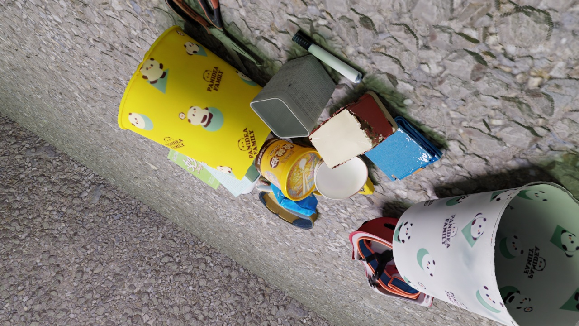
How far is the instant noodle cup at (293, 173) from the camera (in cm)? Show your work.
Edge pixels: (255, 161), (314, 178)
Actual span parallel to the image plane ≈ 13.6 cm
Span in pixels = √((314 − 255)² + (178 − 161)²) = 61 px
Focal length ≈ 420 px
Depth = focal length × actual span / span in pixels = 420 × 13.6 / 61 = 93.6 cm
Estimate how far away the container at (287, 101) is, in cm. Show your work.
Edge pixels: (323, 66), (269, 128)
Actual span parallel to the image plane ≈ 14.1 cm
Span in pixels = √((323 − 269)² + (128 − 66)²) = 82 px
Depth = focal length × actual span / span in pixels = 420 × 14.1 / 82 = 72.2 cm
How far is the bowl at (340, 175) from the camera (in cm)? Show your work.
Edge pixels: (314, 177), (368, 177)
Actual span parallel to the image plane ≈ 11.5 cm
Span in pixels = 368 − 314 = 54 px
Depth = focal length × actual span / span in pixels = 420 × 11.5 / 54 = 89.4 cm
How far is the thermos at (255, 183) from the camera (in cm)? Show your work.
Edge pixels: (273, 136), (246, 194)
Actual span parallel to the image plane ≈ 16.0 cm
Span in pixels = √((273 − 246)² + (194 − 136)²) = 64 px
Depth = focal length × actual span / span in pixels = 420 × 16.0 / 64 = 105.0 cm
